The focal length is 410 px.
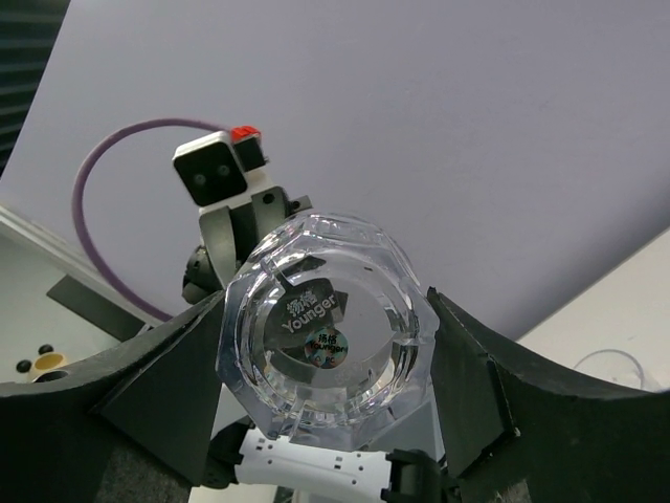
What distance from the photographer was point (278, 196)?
0.27 metres

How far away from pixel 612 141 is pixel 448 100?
0.25 metres

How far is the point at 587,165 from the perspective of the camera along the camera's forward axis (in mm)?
604

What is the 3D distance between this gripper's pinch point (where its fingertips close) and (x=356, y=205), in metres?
0.53

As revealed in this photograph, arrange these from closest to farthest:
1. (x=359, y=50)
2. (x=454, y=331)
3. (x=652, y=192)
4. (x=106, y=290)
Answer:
1. (x=454, y=331)
2. (x=359, y=50)
3. (x=652, y=192)
4. (x=106, y=290)

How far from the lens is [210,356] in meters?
0.12

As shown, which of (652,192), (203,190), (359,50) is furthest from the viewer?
(652,192)

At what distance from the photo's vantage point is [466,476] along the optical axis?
99 mm

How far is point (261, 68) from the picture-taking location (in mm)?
592

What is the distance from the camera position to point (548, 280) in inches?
27.43

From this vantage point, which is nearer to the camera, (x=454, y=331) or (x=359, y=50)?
(x=454, y=331)

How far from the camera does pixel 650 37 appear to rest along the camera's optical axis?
20.64 inches

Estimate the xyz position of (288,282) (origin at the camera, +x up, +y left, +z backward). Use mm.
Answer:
(-10, 16, -121)

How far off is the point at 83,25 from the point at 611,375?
0.88 meters

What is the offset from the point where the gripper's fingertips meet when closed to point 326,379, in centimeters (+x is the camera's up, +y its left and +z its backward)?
(-2.1, 0.0, 2.5)

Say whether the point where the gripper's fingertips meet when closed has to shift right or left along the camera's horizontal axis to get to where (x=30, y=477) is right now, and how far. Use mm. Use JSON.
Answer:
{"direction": "left", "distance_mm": 39}

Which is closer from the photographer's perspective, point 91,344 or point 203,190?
point 203,190

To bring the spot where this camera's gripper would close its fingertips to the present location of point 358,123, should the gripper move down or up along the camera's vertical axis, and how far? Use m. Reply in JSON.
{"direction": "up", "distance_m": 0.207}

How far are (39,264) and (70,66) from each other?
2991mm

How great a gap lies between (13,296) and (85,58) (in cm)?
282.5

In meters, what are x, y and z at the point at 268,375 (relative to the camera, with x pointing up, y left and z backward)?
(-0.038, 0.023, -0.123)

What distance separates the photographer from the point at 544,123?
1.919 feet

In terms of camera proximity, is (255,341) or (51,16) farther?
(51,16)

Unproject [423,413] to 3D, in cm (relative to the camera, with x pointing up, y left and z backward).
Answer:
(-31.8, -15.6, -79.6)

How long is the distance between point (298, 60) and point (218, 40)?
11.9 cm

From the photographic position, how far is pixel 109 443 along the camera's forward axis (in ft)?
0.23

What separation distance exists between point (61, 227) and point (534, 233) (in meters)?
0.84
